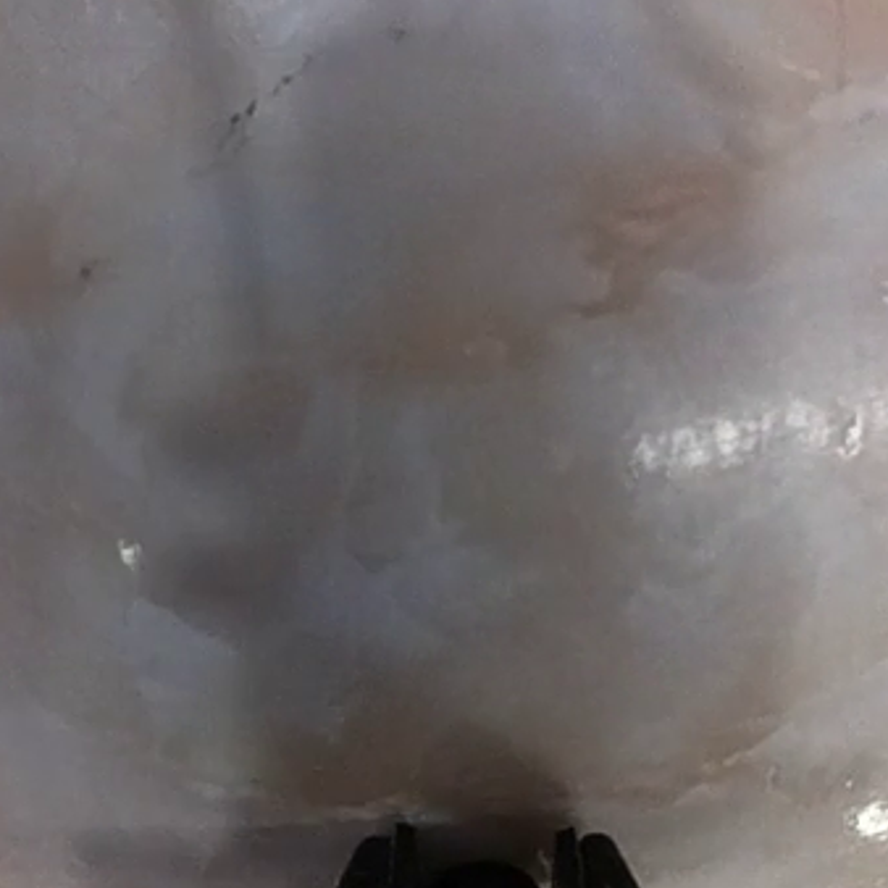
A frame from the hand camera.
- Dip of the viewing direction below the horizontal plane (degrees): 68
